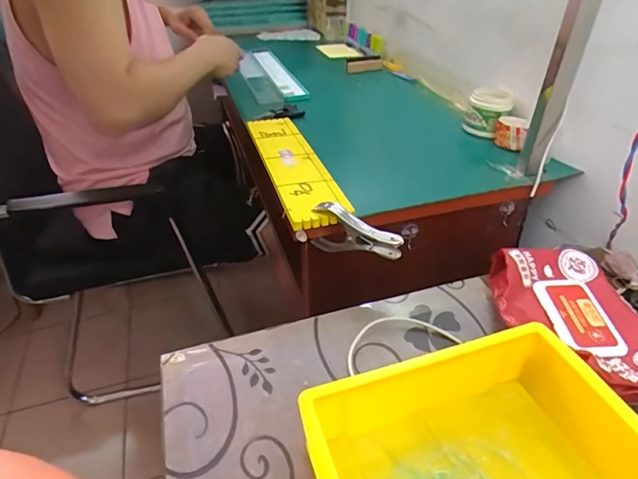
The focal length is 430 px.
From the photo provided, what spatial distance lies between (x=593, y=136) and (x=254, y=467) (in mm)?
591

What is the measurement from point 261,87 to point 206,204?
0.28 m

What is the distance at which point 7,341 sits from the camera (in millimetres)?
1447

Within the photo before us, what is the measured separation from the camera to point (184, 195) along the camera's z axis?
0.91m

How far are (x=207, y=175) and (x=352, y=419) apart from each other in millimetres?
721

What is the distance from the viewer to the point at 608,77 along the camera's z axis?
54.1 cm

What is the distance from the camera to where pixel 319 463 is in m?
0.33

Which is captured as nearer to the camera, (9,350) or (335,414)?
(335,414)

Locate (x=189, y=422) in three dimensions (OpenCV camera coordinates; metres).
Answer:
(-0.123, 0.173, 0.406)

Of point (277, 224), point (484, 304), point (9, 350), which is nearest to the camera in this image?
point (484, 304)

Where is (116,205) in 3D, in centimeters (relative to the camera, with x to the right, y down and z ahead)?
(-41.6, -6.9, 88.4)

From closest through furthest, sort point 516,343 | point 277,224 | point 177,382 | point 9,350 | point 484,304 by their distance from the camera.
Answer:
point 516,343 → point 177,382 → point 484,304 → point 277,224 → point 9,350

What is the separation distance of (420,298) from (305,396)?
236mm

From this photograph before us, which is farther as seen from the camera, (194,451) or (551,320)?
(551,320)

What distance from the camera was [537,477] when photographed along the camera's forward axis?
0.35m

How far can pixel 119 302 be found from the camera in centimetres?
151.3

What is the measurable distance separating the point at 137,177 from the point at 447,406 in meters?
0.77

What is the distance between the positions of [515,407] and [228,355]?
0.29 metres

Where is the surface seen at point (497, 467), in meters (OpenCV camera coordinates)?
(0.150, 0.191, 0.361)

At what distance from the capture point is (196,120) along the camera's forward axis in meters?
1.37

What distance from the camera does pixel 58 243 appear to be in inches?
35.83

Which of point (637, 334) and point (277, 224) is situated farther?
point (277, 224)

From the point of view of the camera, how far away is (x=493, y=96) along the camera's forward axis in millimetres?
685
